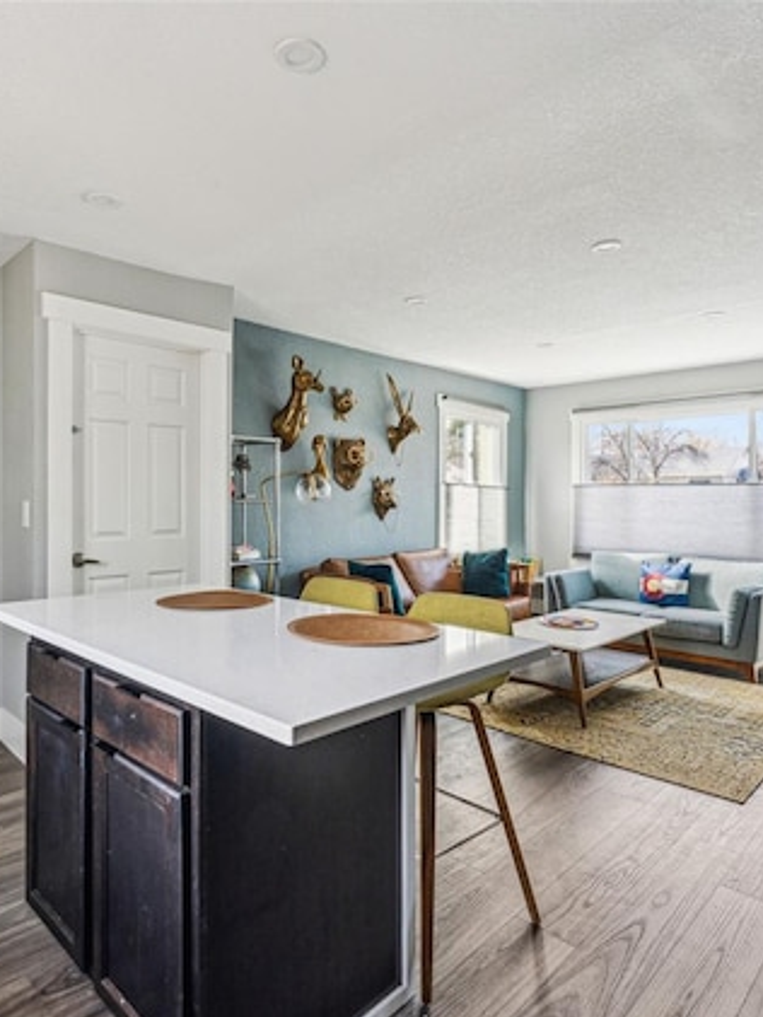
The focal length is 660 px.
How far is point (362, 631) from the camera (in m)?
1.73
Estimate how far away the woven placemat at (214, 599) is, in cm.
220.9
